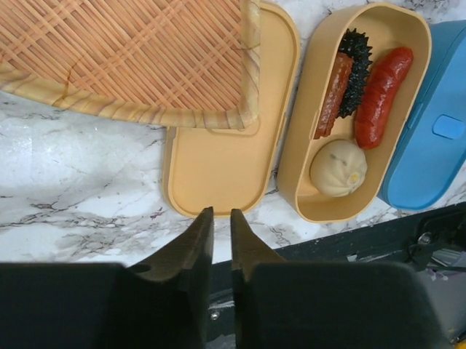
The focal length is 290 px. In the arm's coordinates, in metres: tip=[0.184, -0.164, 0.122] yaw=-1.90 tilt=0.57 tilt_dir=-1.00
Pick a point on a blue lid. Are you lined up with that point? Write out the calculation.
Blue lid: at (429, 156)
Where the gripper would land: (181, 153)
Gap right in the image: about 0.245 m
Gap up in the image: about -0.023 m
Image right, in the arm's axes = (cos(yaw), sin(yaw)) = (cos(-1.90), sin(-1.90)) = (-0.323, -0.946)
Image up, in the arm's axes = (-sin(yaw), cos(yaw)) = (0.946, -0.323)
Move = gap right * image right + gap up * image up = 0.245 * (-0.323, -0.946) + (-0.023) * (0.946, -0.323) = (-0.101, -0.224) m
Target = tip + move = (0.184, -0.164) + (-0.101, -0.224) = (0.083, -0.388) m
Distance to move = sqrt((-0.101)^2 + (-0.224)^2) = 0.246 m
Lined up (within 0.02 m)? 0.246 >= 0.02, so no
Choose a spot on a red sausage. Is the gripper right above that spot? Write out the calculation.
Red sausage: at (389, 73)
Where the gripper would land: (181, 153)
Gap right in the image: about 0.183 m
Gap up in the image: about 0.058 m
Image right, in the arm's axes = (cos(yaw), sin(yaw)) = (cos(-1.90), sin(-1.90)) = (-0.323, -0.946)
Image up, in the arm's axes = (-sin(yaw), cos(yaw)) = (0.946, -0.323)
Move = gap right * image right + gap up * image up = 0.183 * (-0.323, -0.946) + 0.058 * (0.946, -0.323) = (-0.004, -0.192) m
Target = tip + move = (0.184, -0.164) + (-0.004, -0.192) = (0.180, -0.356) m
Distance to move = sqrt((-0.004)^2 + (-0.192)^2) = 0.192 m
Lined up (within 0.02 m)? 0.192 >= 0.02, so no
